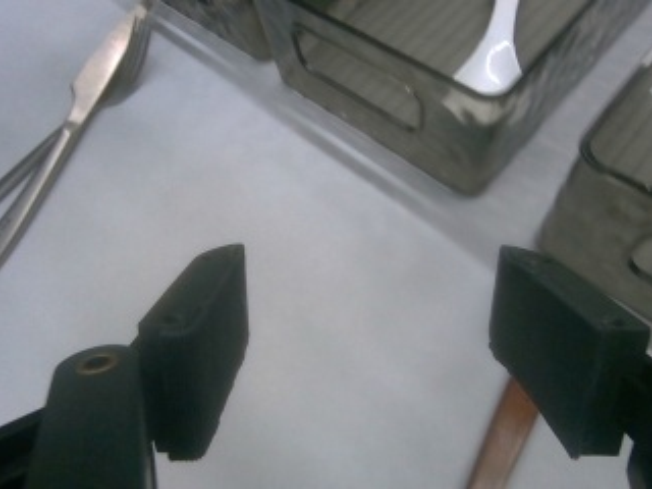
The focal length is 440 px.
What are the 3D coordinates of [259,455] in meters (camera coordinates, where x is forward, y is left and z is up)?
(0.198, 0.030, -0.095)

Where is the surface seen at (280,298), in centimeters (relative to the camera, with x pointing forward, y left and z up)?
(22.8, 2.4, -2.8)

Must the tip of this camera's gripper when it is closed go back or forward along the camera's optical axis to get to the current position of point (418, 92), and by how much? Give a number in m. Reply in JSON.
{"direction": "forward", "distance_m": 0.077}

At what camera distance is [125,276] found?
0.25m

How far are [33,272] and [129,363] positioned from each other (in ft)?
0.80

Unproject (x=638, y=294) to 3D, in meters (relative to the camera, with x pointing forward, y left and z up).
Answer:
(0.183, -0.131, -0.021)

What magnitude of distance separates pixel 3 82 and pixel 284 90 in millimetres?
227

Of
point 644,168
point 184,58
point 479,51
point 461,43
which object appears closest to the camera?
point 644,168

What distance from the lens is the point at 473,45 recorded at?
0.890 feet

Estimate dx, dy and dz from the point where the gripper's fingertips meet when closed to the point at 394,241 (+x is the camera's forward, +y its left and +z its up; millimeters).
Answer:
(117, -26, 10)

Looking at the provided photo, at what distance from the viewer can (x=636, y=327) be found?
6.6 cm

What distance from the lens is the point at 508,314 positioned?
0.306 feet

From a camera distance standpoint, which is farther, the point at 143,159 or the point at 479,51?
the point at 143,159

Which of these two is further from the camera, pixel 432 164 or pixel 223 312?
pixel 432 164

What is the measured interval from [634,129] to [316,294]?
0.19 metres

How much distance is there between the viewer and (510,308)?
0.09m

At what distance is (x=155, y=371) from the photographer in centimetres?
6.8

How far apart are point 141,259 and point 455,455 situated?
19.1 centimetres

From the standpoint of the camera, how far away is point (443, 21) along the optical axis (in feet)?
0.93

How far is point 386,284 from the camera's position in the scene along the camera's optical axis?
221 millimetres

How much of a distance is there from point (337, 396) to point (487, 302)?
0.273 feet

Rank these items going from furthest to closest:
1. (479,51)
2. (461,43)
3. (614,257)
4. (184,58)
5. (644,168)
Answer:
(184,58)
(461,43)
(479,51)
(644,168)
(614,257)

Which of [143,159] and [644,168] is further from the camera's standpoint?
[143,159]

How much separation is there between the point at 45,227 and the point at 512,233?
0.27 meters

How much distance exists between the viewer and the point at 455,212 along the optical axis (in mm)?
230

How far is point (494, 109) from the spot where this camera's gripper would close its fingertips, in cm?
9.9

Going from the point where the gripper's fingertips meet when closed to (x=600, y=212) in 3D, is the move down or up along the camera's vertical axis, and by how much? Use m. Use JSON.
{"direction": "up", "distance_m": 0.020}
